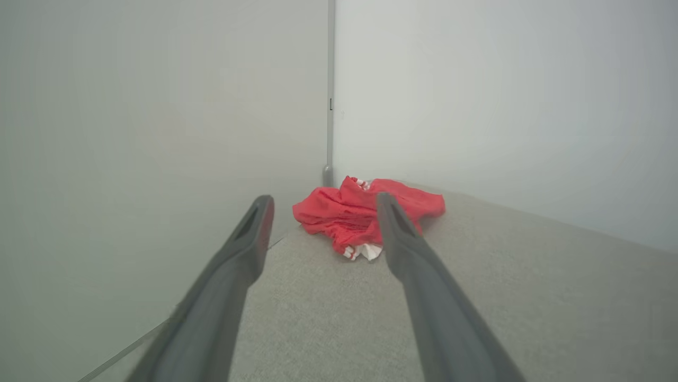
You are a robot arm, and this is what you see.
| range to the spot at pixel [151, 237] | 0.456 m |
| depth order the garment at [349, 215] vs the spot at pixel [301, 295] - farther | the garment at [349, 215] |
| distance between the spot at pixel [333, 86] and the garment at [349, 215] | 0.580 m |
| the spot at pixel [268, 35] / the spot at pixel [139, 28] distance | 0.262 m |
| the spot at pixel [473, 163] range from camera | 0.657 m |
